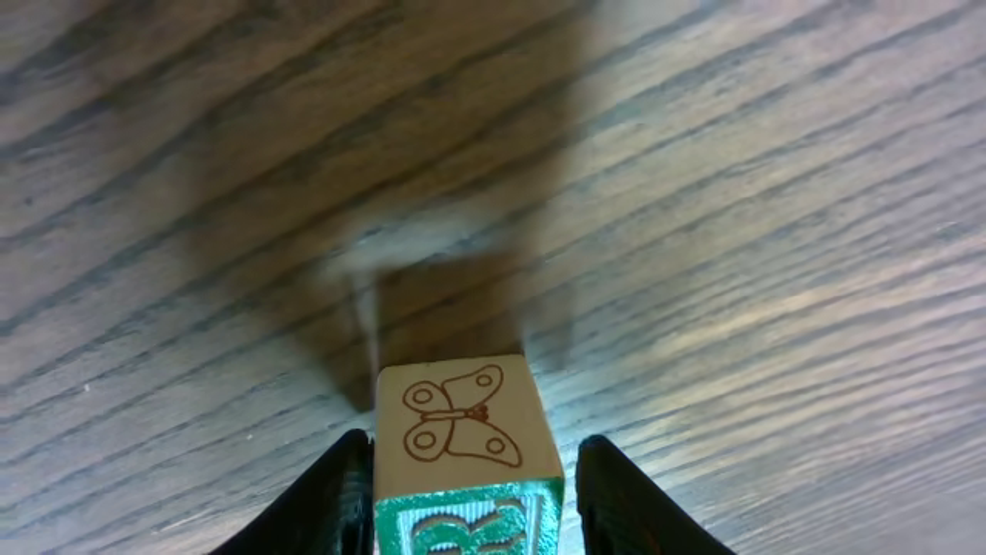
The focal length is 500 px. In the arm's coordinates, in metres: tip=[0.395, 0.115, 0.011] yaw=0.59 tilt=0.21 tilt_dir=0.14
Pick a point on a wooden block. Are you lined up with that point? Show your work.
Wooden block: at (467, 467)
Spot straight below the gripper: (487, 458)
Error right in the picture ≈ -0.005 m
Error up in the picture ≈ 0.011 m
Picture right, in the arm's axes = (cos(yaw), sin(yaw)) = (cos(0.59), sin(0.59)) = (0.831, 0.556)
Picture up, in the arm's axes = (-sin(yaw), cos(yaw)) = (-0.556, 0.831)
Move = error right × picture right + error up × picture up = -0.005 × (0.831, 0.556) + 0.011 × (-0.556, 0.831) = (-0.010, 0.006) m
Goal = tip + move = (0.395, 0.115) + (-0.010, 0.006) = (0.385, 0.121) m
Distance to move = √((-0.010)² + 0.006²) = 0.012 m
Lined up (within 0.02 m)? 0.012 < 0.02, so yes
